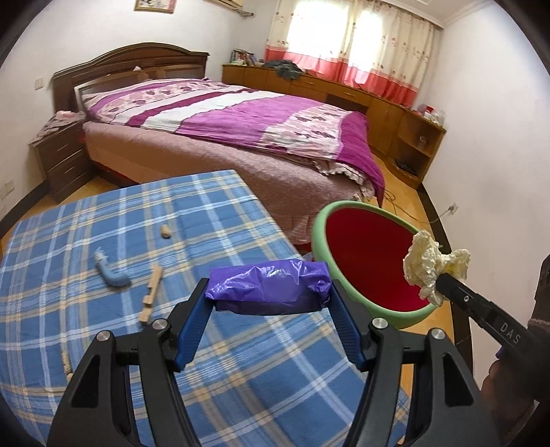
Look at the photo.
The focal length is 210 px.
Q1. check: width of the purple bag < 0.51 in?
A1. no

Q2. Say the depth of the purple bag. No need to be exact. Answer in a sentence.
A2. Along the camera's viewing axis, the purple bag is 4 in out.

